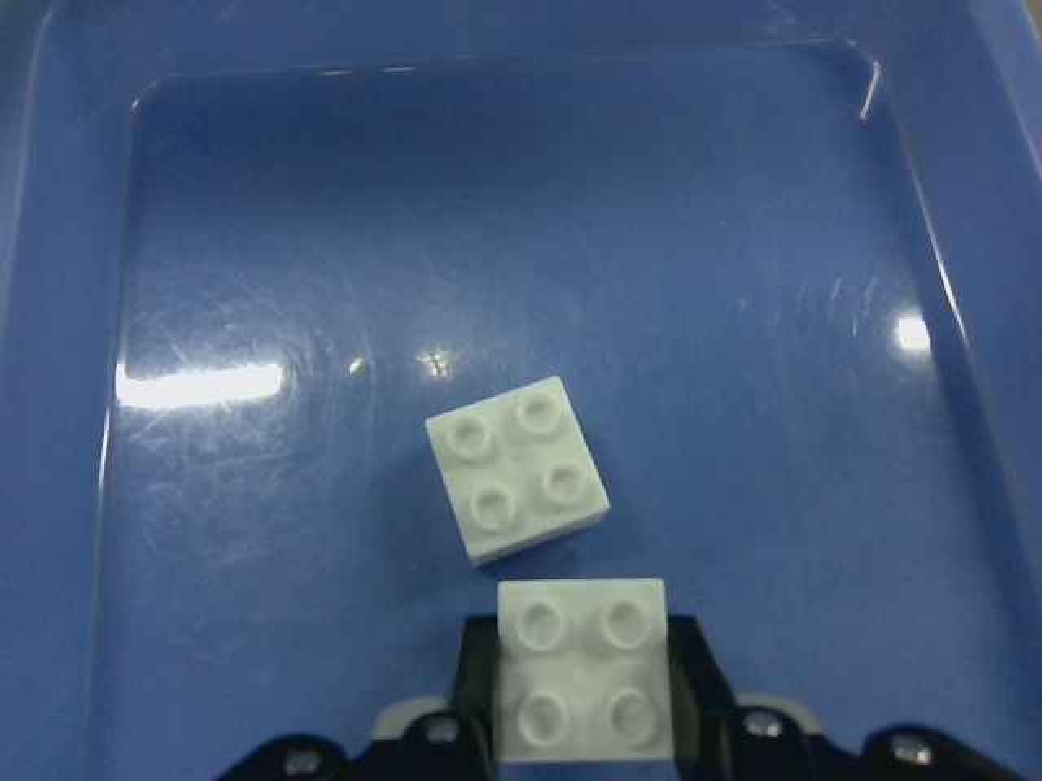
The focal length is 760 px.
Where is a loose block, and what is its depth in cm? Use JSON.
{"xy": [516, 469], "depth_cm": 16.6}
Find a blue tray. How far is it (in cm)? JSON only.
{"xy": [292, 194], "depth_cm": 20.9}
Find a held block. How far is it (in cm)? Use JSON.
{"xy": [583, 667], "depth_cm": 14.3}
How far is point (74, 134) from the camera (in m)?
0.195
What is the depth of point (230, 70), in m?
0.220
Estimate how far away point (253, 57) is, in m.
0.218
